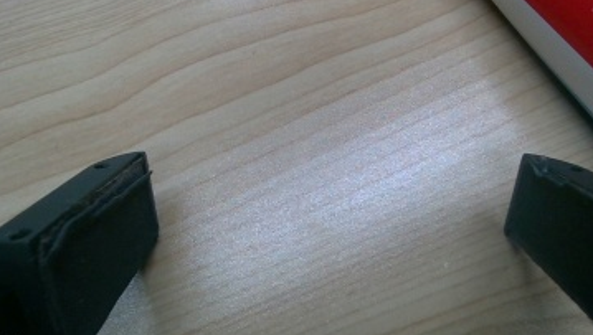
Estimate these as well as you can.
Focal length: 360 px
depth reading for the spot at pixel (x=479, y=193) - 10.2cm
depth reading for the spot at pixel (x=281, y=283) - 9.4cm
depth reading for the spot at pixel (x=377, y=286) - 9.3cm
